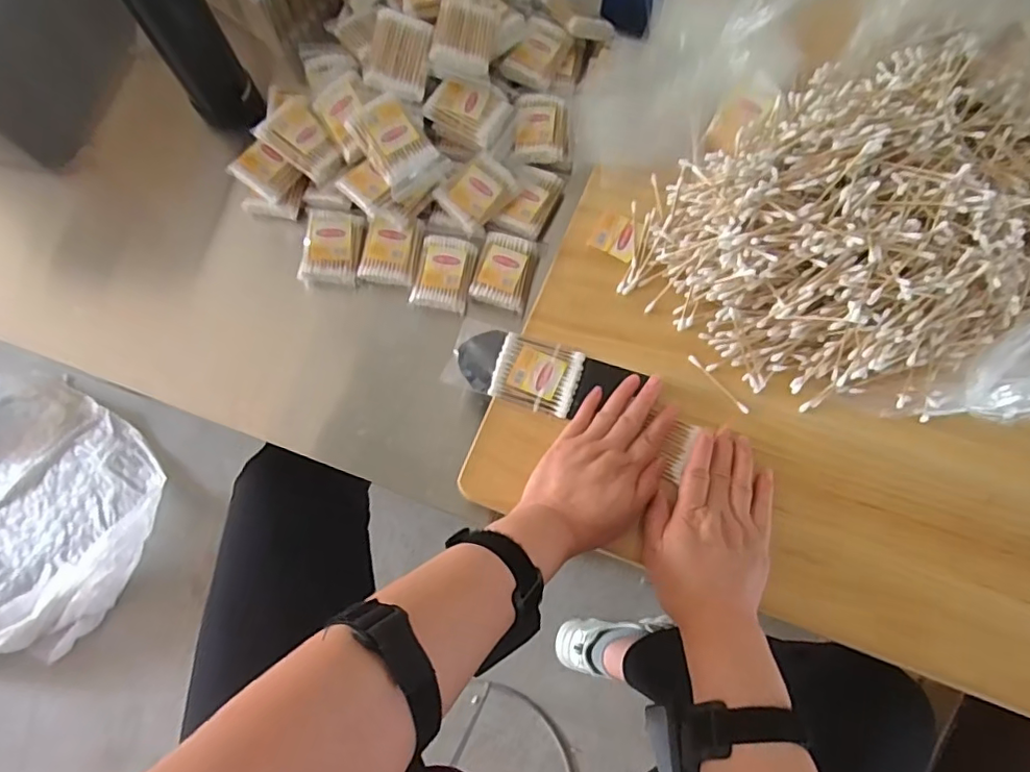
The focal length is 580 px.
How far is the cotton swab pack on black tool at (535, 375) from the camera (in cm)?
52.3
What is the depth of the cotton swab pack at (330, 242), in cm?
60.4
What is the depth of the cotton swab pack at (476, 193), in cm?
59.9
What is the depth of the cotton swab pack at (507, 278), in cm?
59.9
